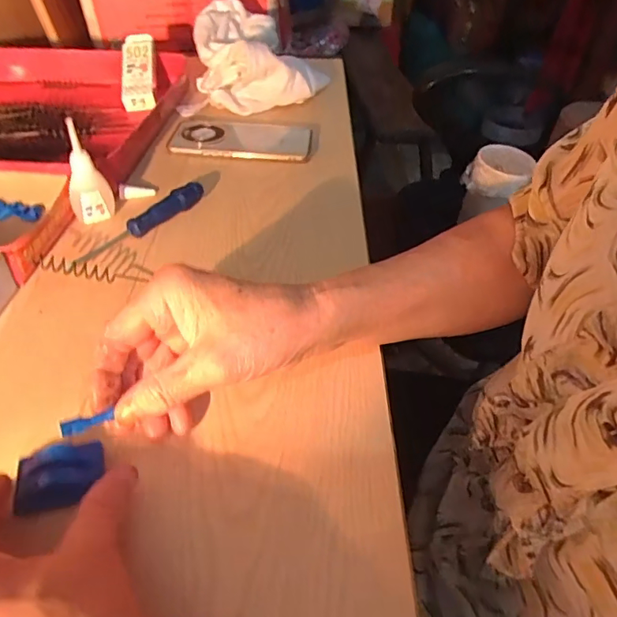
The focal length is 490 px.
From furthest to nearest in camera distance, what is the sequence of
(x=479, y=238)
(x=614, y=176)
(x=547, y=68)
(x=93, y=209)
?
(x=547, y=68), (x=93, y=209), (x=479, y=238), (x=614, y=176)

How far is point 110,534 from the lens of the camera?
8.92 inches

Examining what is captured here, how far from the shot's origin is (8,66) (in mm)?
684

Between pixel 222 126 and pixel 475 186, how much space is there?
1.231ft

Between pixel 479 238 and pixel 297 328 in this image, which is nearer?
pixel 297 328

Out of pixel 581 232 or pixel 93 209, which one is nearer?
pixel 581 232

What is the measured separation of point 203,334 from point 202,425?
0.072 metres

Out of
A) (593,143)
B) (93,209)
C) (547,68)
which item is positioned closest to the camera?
(593,143)

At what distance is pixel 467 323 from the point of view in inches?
14.48

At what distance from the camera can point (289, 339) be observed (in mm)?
272

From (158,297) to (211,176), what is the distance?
0.936ft

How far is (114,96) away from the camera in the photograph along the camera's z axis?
0.649 metres

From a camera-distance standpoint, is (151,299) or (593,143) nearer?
(151,299)

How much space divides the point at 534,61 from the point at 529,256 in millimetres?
1696

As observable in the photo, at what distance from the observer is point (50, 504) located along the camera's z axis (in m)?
0.256

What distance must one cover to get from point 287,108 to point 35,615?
615 mm

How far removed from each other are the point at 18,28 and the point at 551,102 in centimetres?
164.1

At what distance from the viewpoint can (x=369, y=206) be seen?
96.0 cm

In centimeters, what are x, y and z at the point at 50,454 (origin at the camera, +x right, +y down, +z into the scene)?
(-14.1, 8.0, 26.8)

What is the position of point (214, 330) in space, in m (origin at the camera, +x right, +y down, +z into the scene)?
(-0.051, 0.012, 0.262)

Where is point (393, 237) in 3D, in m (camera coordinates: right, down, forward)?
(0.174, -0.146, 0.999)

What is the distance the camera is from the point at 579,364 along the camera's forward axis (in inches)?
9.37

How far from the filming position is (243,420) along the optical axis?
1.008 ft
